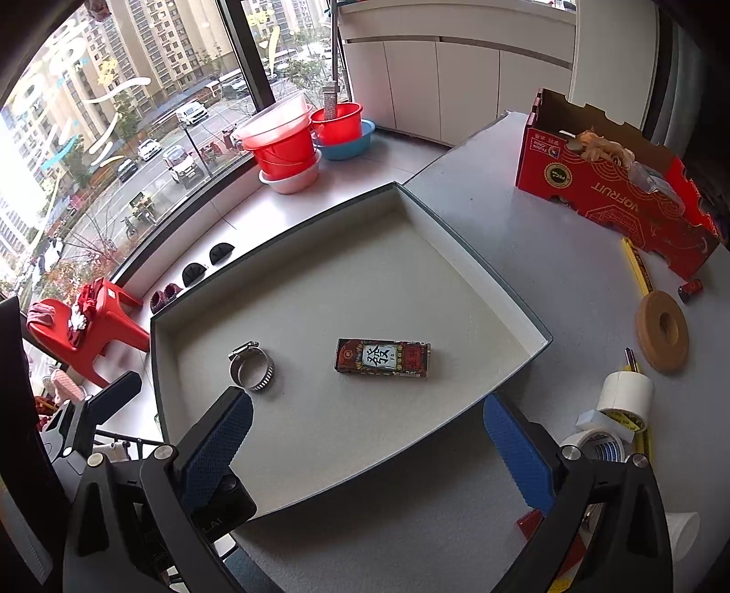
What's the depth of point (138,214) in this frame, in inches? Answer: 39.8
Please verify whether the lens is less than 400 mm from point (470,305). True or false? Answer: True.
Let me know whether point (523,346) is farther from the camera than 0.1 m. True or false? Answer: True.
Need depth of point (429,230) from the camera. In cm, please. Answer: 24.5
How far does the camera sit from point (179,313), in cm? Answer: 23.6
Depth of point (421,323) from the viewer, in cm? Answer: 21.6
